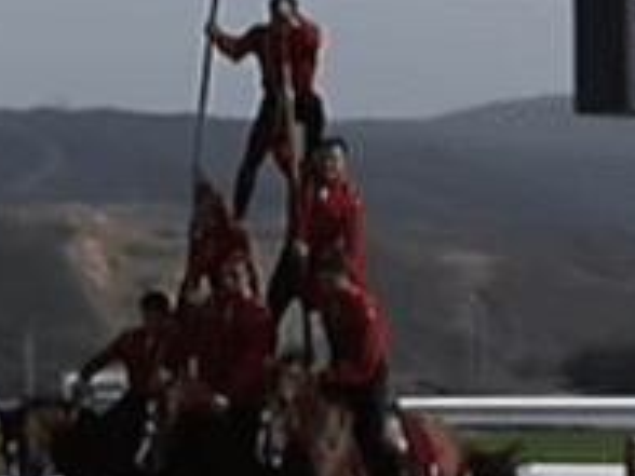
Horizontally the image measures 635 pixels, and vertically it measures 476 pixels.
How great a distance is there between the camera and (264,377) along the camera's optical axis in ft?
46.3

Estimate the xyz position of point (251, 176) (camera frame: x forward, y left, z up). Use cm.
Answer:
(1549, 39, 36)

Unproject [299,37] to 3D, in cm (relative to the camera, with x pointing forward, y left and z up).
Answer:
(1550, 10, 118)

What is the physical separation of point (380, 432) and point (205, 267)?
4.46 feet

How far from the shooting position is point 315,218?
14.7 m

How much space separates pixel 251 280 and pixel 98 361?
1030 millimetres

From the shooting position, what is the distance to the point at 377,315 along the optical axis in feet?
46.8

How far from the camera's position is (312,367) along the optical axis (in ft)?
45.7

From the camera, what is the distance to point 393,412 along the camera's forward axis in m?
14.6

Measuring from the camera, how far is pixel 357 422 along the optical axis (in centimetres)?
1434

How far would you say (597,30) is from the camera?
29959 mm

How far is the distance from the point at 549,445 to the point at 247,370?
12419mm

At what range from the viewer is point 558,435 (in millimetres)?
28131

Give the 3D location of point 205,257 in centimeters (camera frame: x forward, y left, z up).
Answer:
(1476, 62, -11)

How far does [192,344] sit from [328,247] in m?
0.93

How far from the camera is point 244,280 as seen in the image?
47.8 feet

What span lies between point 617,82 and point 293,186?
15.1 metres
